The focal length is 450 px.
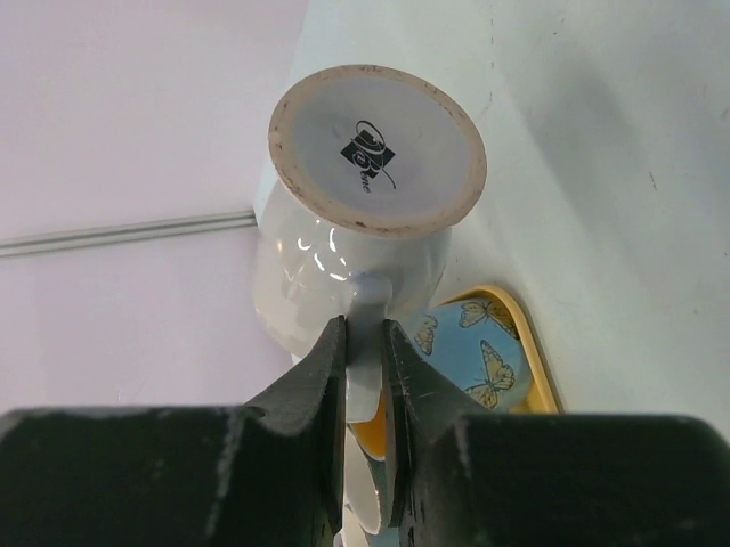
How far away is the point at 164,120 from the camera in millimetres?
660

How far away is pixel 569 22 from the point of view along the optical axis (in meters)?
0.237

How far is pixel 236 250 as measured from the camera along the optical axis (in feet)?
3.336

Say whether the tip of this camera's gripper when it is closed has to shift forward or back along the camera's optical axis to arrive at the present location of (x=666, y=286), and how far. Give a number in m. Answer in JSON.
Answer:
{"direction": "forward", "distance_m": 0.066}

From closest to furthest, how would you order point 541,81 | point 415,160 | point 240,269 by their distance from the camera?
point 415,160 < point 541,81 < point 240,269

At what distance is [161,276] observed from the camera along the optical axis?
939 mm

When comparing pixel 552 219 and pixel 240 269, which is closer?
pixel 552 219

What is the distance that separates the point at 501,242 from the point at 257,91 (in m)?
0.506

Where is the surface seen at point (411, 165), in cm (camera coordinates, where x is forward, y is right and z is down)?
(13.5, 1.2, -3.4)

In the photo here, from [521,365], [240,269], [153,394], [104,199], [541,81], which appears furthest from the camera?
[240,269]

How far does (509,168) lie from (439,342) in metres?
0.125

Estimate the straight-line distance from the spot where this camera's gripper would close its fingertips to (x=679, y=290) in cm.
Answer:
16.2

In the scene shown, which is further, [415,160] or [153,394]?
[153,394]

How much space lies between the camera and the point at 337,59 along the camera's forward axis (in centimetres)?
49.8

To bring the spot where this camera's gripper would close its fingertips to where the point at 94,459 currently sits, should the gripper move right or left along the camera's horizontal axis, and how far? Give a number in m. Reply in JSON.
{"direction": "left", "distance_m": 0.019}

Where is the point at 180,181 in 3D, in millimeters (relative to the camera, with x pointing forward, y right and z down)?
(826, -352, -177)

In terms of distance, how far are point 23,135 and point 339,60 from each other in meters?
0.453

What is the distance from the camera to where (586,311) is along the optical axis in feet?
0.854

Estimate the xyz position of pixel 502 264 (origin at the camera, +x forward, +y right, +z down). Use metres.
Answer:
(0.319, 0.094, -0.008)

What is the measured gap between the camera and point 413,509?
2.66 inches

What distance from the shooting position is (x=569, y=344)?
10.86 inches

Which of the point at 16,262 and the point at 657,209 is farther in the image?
the point at 16,262

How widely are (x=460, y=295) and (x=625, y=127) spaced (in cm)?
16.3

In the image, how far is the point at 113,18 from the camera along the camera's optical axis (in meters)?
0.489

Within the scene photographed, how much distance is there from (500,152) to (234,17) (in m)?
0.414

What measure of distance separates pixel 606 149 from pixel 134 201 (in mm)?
836

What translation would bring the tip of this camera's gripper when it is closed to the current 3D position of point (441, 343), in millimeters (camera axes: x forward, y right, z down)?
(126, 45, 25)
